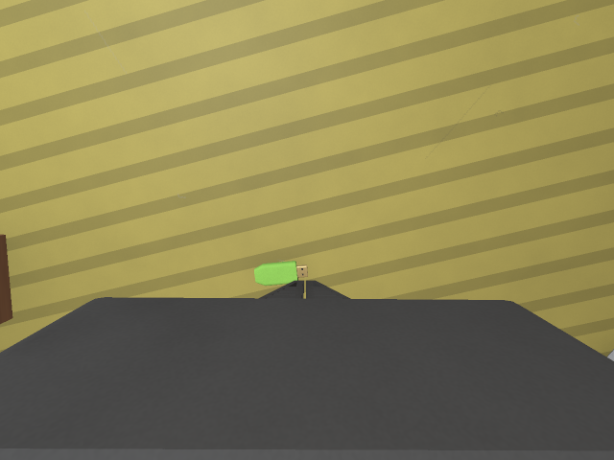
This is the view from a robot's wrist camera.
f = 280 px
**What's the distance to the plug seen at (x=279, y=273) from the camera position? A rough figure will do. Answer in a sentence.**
The camera is separated from the plug seen at (x=279, y=273) by 0.18 m.

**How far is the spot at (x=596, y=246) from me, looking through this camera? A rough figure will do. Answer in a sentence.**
The z-distance from the camera to the spot at (x=596, y=246) is 0.18 m.

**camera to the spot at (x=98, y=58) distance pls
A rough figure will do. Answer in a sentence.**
In camera coordinates, the spot at (x=98, y=58) has a depth of 0.17 m.

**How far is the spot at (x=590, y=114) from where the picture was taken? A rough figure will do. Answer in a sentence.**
The distance from the camera to the spot at (x=590, y=114) comes out to 0.17 m.

